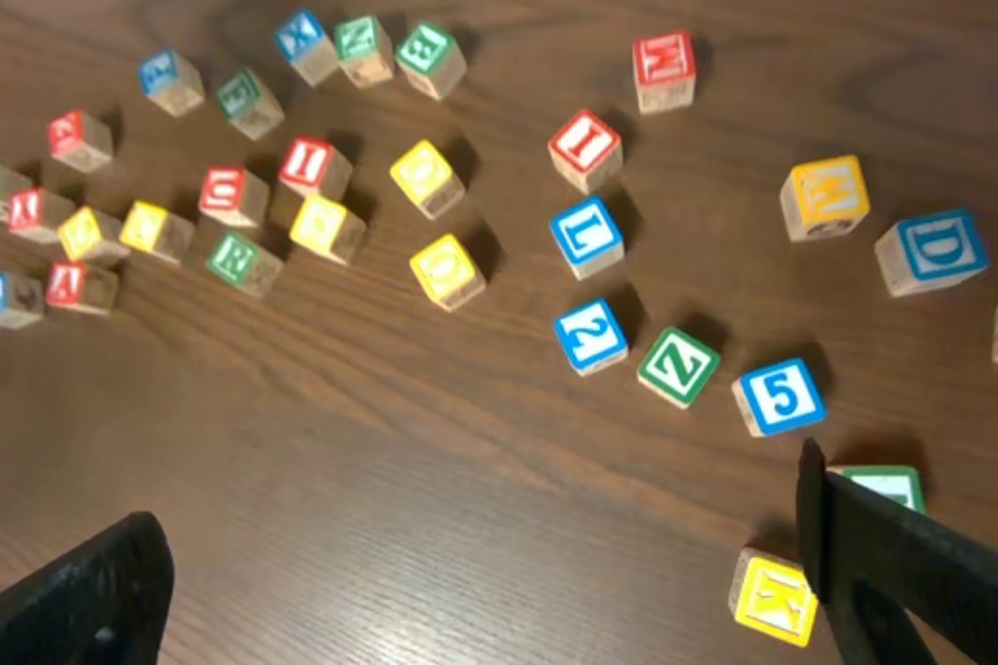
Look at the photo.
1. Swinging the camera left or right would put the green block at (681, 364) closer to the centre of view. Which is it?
Right.
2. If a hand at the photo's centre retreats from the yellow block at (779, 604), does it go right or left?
Left.
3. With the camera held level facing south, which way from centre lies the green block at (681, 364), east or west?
West.
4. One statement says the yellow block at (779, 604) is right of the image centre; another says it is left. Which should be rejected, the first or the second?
The second.
